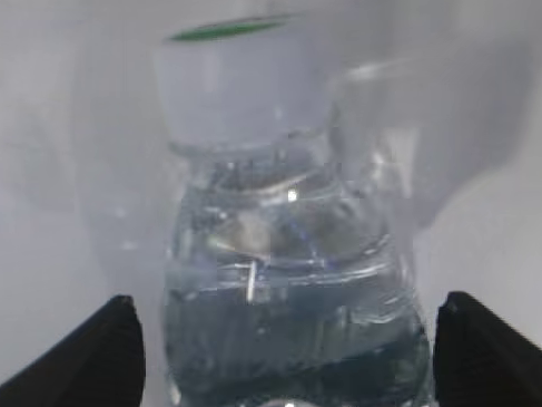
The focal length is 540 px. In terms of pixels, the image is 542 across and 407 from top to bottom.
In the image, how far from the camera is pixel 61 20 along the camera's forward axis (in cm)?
12.6

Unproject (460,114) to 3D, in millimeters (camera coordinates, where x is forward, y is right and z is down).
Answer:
(133, 47, -22)

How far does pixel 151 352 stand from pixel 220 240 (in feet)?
0.16

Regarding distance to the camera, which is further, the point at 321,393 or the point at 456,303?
the point at 321,393

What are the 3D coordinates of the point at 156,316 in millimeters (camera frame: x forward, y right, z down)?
(161, -33, 33)

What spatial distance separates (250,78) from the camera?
0.13 m

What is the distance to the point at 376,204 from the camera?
0.14 metres

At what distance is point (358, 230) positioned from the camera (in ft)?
0.47

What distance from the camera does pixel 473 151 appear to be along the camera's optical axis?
13.7 centimetres

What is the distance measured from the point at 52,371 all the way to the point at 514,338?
3.01 inches

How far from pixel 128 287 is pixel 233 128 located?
0.185ft

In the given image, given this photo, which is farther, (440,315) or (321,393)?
(321,393)

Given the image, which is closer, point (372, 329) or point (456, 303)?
point (456, 303)

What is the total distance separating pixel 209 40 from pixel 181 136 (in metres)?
0.03

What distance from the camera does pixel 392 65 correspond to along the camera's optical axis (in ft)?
0.42

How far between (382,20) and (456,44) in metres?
0.02

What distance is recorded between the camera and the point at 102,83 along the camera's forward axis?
0.13m

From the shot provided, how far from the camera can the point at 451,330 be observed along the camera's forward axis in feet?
0.35

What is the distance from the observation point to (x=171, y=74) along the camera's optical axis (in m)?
0.13

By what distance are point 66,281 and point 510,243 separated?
12.3cm

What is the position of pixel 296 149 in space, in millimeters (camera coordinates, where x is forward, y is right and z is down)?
(137, 6, -13)
